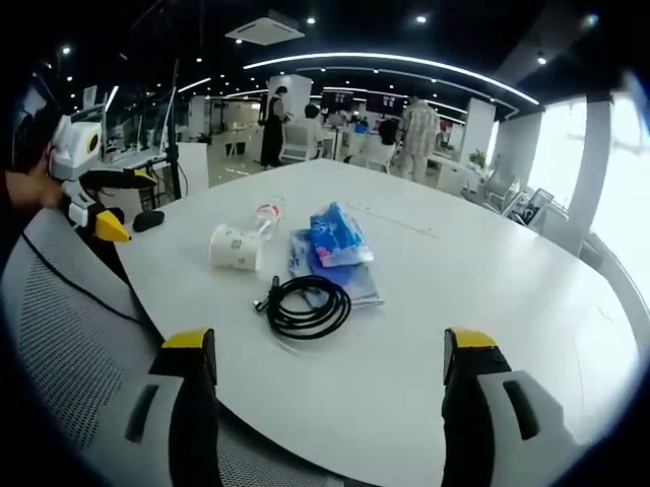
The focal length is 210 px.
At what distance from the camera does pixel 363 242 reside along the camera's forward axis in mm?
363

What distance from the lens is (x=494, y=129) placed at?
3.718m

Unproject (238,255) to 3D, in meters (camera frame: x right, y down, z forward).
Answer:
(-0.142, 0.025, 0.315)

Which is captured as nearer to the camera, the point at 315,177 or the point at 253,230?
the point at 253,230

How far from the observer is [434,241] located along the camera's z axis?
508 mm

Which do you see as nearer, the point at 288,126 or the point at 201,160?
the point at 201,160

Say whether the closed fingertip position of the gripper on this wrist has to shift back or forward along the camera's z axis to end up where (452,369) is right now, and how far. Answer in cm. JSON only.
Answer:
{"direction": "back", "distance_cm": 5.6}

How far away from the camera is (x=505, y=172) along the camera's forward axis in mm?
2122

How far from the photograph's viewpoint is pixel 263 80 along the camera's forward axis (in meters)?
4.746

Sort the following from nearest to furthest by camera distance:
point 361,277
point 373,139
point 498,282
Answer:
point 361,277 < point 498,282 < point 373,139

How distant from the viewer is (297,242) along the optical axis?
0.410 m

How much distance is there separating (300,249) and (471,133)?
19.210ft

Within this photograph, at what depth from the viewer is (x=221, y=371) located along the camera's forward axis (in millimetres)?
187

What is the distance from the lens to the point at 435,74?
11.261 ft

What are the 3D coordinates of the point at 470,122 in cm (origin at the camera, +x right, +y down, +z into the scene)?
(362.4, -298.7, 394.5)

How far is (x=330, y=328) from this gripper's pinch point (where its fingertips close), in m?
0.130

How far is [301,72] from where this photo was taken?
4689 mm

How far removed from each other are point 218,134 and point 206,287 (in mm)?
6277

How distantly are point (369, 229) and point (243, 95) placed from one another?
6613 mm

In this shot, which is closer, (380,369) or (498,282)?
(380,369)

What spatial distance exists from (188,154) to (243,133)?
3710mm

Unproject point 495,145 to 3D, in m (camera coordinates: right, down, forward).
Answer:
(4.279, -2.411, 3.849)

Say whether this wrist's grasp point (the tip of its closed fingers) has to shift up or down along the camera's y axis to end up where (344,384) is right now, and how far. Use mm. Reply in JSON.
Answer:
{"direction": "down", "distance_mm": 107}

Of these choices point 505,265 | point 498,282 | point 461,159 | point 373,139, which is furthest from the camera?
point 461,159

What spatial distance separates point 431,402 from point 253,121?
6.328 meters

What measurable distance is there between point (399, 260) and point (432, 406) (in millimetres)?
298

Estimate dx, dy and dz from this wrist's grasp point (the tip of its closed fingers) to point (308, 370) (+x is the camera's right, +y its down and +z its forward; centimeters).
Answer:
(-3.4, 9.5, 8.2)
